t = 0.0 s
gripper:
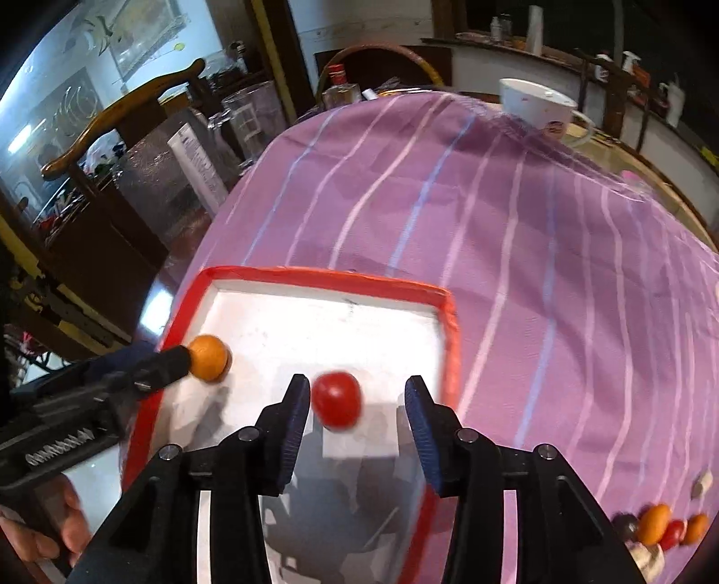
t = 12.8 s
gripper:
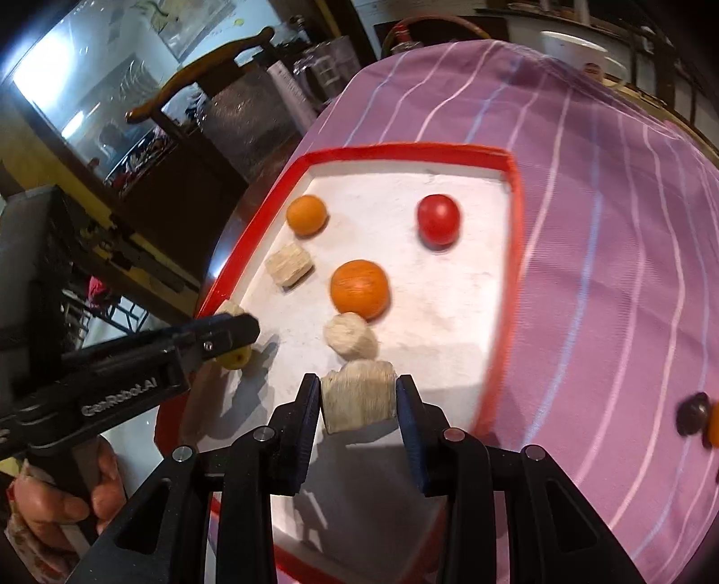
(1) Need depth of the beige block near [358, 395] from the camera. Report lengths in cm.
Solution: 11.4
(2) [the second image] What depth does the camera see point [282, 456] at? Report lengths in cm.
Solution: 7.3
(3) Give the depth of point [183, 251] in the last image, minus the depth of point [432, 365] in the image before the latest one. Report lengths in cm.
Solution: 79.7
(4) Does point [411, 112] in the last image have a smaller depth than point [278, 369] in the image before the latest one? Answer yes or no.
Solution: No
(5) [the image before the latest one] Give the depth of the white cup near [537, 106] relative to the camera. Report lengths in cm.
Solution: 19.6
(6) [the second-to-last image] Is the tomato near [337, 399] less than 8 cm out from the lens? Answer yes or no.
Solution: No
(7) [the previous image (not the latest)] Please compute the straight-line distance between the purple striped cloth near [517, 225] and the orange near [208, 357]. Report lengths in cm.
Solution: 26.8
